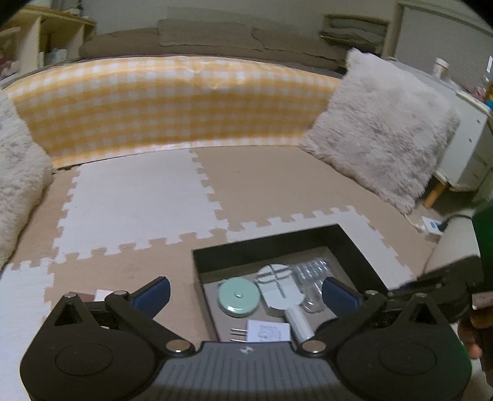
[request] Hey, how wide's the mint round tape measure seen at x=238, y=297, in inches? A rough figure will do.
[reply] 2 inches
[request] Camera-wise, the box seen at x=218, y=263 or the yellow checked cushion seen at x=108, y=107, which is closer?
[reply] the box
